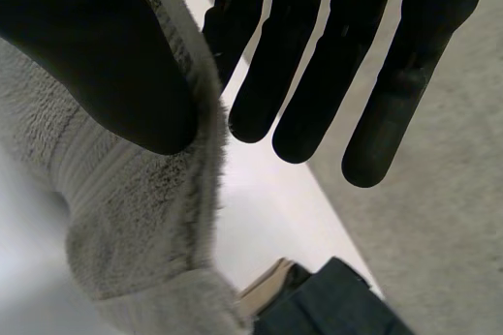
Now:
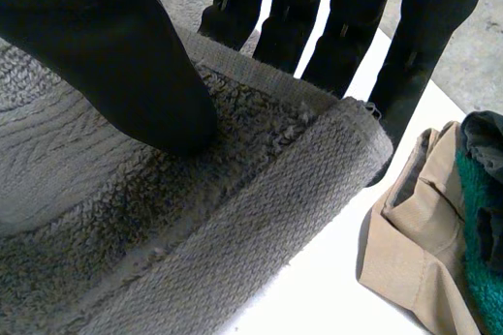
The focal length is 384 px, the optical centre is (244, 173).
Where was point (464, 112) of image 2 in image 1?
[349, 235]
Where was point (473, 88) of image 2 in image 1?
[357, 219]
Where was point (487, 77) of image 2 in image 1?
[368, 215]
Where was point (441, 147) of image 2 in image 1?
[269, 283]
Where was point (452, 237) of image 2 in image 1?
out of view
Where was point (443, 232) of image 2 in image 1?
out of view
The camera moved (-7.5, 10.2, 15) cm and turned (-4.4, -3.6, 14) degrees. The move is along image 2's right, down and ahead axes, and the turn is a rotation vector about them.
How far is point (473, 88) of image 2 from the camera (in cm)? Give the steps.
In image 1: (357, 219)
Lens distortion: small
With the camera's turn undone = (357, 219) rotated by (4.4, 3.6, -14) degrees = (387, 158)
Shift in x = 387 - 473 = -86 px
Pixels from centre = 387 - 244 = 143 px
Depth = (focal length · move right - pixels from centre · move ahead) / shift = (384 · (-7.5) - 143 · 15) / (-86) = (-2880 - 2145) / (-86) = -5025 / (-86) = 58.4 cm
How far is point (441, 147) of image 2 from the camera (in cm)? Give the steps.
In image 1: (269, 283)
Lens distortion: small
With the camera's turn undone = (269, 283) rotated by (4.4, 3.6, -14) degrees = (315, 241)
Shift in x = 315 - 441 = -126 px
Pixels from centre = 315 - 244 = 71 px
Depth = (focal length · move right - pixels from centre · move ahead) / shift = (384 · (-7.5) - 71 · 15) / (-126) = (-2880 - 1065) / (-126) = -3945 / (-126) = 31.3 cm
